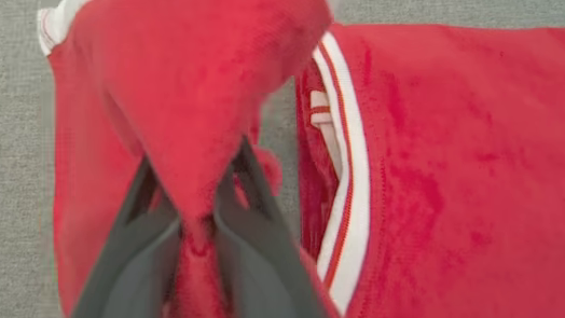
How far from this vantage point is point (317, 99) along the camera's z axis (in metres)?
0.250

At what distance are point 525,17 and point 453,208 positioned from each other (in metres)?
0.124

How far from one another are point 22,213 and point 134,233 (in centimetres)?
19.9

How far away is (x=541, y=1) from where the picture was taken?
0.302 metres

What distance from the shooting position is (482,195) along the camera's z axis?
24.2cm

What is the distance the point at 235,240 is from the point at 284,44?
0.114ft

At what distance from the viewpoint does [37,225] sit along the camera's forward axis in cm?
24.3

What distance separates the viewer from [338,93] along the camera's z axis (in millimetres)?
243

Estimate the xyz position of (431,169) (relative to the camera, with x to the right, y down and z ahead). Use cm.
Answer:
(6.2, 0.4, 24.2)

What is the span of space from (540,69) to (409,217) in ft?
0.319

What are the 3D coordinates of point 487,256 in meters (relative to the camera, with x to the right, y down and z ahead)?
(0.080, 0.038, 0.236)

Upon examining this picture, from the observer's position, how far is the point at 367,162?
9.33 inches

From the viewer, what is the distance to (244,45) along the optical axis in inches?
3.43

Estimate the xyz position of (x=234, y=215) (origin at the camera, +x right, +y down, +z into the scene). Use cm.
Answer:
(-0.7, 0.8, 8.1)

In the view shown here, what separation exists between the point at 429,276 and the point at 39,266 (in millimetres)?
170

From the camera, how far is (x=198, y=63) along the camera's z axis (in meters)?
0.088

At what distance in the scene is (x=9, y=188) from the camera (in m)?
0.247
